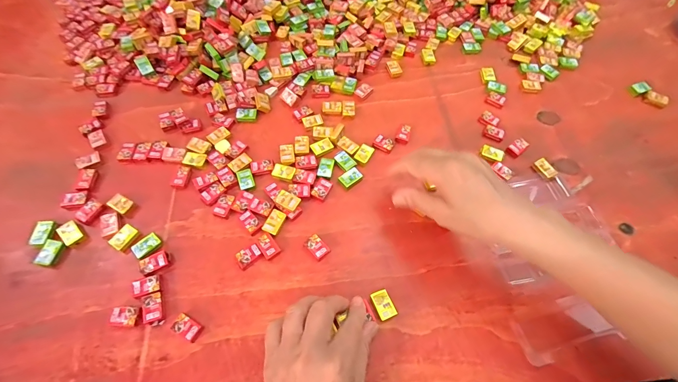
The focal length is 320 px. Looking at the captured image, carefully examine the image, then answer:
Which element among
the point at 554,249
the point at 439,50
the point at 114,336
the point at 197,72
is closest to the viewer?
the point at 554,249

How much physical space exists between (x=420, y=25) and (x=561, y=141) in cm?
27.0

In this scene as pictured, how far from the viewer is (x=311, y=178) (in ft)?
1.22

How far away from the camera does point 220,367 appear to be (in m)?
0.28

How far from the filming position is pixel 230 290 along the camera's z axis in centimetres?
31.6

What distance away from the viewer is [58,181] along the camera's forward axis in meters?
0.36

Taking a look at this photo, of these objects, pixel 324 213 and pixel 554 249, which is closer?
pixel 554 249

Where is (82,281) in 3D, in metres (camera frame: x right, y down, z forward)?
(-0.253, 0.089, 0.315)

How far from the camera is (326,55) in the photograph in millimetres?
458

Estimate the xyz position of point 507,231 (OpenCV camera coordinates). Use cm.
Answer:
(13.4, 3.2, 25.5)

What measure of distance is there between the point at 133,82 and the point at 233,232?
0.888 ft

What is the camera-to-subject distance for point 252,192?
0.36m

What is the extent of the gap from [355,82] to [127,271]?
1.159 ft

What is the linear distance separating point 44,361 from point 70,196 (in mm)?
163

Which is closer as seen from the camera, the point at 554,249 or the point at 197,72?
the point at 554,249

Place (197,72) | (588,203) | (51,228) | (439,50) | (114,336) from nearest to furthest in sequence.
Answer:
(114,336)
(51,228)
(588,203)
(197,72)
(439,50)

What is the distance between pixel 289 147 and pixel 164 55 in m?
0.22

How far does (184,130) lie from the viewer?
0.40 m

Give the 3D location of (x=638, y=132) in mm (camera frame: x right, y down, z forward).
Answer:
(398, -77, 425)

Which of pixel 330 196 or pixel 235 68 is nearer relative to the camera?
pixel 330 196

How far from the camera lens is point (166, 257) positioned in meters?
0.33

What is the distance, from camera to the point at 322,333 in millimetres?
249

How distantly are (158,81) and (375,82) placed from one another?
29.9 cm
